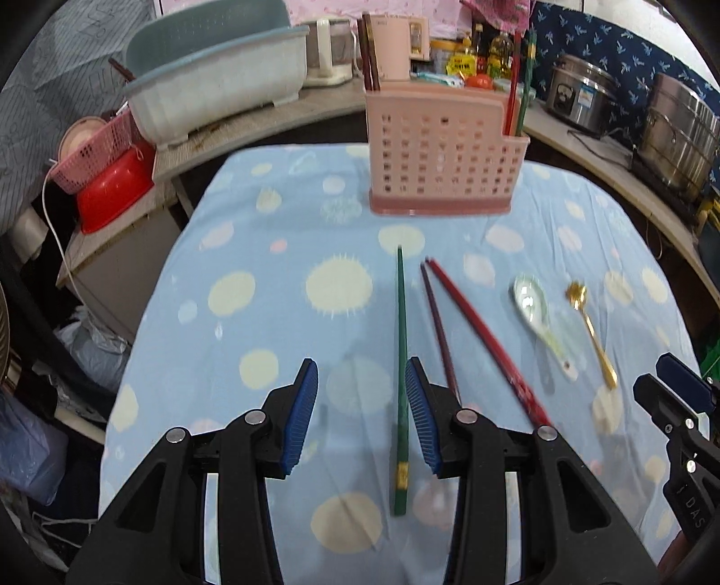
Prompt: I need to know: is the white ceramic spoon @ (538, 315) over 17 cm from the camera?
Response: Yes.

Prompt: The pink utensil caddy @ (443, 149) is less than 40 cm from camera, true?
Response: Yes.

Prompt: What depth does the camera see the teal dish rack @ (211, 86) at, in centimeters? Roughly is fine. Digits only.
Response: 36

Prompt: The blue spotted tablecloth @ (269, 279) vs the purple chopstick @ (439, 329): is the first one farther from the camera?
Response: Yes.

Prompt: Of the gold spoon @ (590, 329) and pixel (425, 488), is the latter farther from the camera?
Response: No.

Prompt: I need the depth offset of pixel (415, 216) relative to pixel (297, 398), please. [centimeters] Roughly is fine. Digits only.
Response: 22

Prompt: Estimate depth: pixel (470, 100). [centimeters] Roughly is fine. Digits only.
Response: 20

